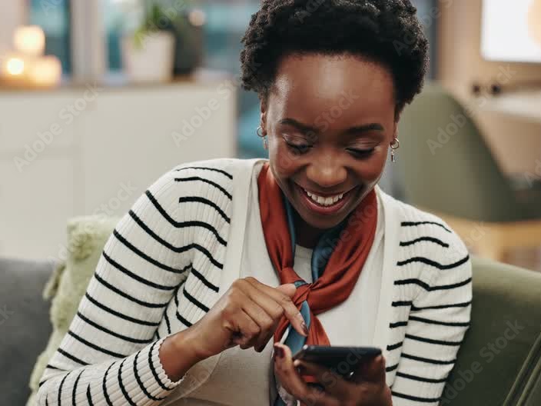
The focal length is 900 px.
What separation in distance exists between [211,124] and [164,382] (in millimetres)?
2936

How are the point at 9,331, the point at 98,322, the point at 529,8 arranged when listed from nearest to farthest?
the point at 98,322, the point at 9,331, the point at 529,8

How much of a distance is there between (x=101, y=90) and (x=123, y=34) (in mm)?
383

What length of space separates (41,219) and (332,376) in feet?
9.32

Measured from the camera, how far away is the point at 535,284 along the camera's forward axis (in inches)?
47.9

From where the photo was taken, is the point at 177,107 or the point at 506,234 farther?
the point at 177,107

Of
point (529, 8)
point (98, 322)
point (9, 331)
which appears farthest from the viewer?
point (529, 8)

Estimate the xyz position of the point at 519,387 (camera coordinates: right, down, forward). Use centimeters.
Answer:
(32, 24, 116)

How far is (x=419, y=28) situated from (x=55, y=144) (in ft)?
9.10

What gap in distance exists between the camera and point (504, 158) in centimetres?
414

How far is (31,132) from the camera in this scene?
3583mm

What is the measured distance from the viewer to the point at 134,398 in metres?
1.06

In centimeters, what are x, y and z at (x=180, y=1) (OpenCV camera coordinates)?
(-40, -89, 400)

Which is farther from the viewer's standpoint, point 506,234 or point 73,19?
point 73,19

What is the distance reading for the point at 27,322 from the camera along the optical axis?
4.87ft

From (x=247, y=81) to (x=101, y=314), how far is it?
0.34 metres

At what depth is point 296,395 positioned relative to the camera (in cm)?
97

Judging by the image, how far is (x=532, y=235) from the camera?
2992 mm

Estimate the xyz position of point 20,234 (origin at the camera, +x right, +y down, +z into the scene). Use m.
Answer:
(-1.00, 0.13, 3.58)

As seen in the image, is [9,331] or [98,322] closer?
[98,322]

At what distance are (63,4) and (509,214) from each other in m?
2.23

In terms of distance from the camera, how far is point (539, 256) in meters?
4.12

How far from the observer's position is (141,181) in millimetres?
3820
